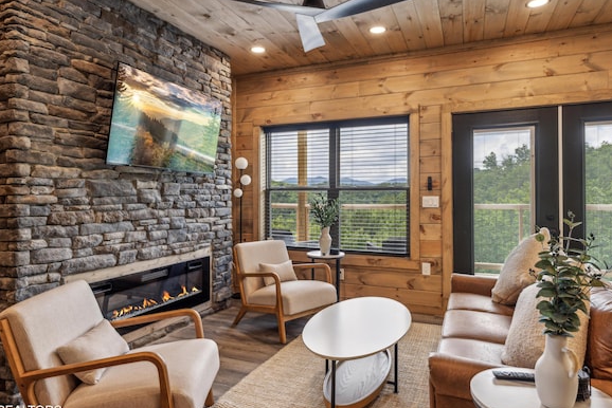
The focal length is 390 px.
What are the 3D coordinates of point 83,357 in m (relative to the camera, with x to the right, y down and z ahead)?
(-1.07, 0.74, 1.85)

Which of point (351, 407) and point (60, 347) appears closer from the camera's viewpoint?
point (60, 347)

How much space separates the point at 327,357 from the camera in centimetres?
201

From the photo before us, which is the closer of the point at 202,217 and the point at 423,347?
the point at 423,347

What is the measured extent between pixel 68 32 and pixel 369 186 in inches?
126

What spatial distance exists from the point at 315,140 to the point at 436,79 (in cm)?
157

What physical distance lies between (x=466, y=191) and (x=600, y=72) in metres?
1.58

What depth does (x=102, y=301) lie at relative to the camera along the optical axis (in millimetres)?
3004

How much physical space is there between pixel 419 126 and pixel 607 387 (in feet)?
10.4

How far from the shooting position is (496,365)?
1.65 meters

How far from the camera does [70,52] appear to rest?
9.09 ft

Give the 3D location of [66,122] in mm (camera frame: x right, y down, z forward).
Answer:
(-1698, -581, 2736)

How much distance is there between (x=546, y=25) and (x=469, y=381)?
3490 mm

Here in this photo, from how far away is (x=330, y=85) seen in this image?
4.66m

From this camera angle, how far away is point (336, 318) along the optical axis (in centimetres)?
267

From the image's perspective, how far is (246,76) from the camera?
16.8 feet

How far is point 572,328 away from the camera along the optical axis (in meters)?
1.31

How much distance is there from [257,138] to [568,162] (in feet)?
11.3

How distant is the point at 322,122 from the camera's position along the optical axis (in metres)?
4.74

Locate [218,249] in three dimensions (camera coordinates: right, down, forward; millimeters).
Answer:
(-1000, 527, 4421)

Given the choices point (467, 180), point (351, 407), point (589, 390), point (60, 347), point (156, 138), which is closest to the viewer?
point (589, 390)

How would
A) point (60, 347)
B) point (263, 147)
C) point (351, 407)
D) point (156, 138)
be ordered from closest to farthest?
point (60, 347), point (351, 407), point (156, 138), point (263, 147)

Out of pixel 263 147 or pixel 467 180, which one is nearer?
pixel 467 180
